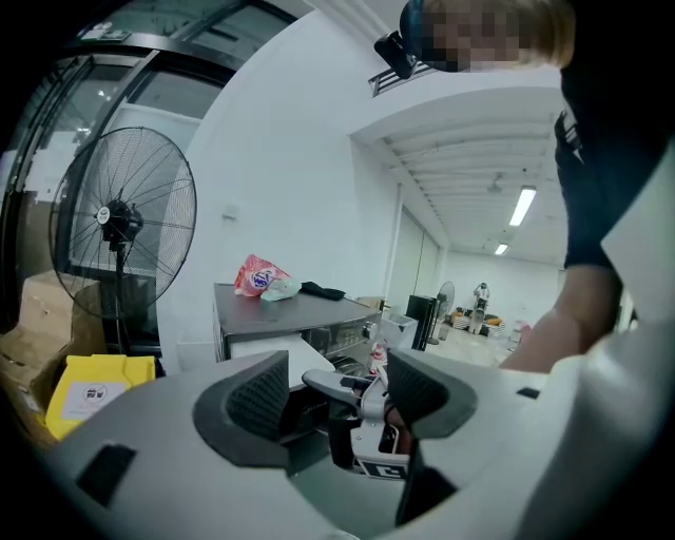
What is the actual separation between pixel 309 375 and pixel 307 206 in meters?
1.252

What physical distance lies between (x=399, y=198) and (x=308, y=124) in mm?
1667

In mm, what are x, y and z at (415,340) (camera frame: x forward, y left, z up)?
(2380, -1253, -1181)

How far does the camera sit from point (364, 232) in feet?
5.870

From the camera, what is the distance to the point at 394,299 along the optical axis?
2.851m

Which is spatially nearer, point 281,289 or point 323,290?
point 281,289

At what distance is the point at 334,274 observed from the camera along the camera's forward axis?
5.069 ft

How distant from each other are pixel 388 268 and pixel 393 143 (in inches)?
67.39

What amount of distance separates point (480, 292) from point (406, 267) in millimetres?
3454

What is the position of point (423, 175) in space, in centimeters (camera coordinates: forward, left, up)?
(216.1, -134.1, 151.1)

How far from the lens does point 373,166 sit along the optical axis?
1769mm

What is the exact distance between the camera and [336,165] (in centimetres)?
137.7

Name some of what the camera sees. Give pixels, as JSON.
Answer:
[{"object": "drawer", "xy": [270, 347]}]

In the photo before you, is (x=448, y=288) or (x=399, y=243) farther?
(x=448, y=288)

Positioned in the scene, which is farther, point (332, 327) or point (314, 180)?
point (314, 180)

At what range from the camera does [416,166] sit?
1995mm

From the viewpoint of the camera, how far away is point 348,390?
0.183 m

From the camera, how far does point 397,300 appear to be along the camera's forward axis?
293.6cm
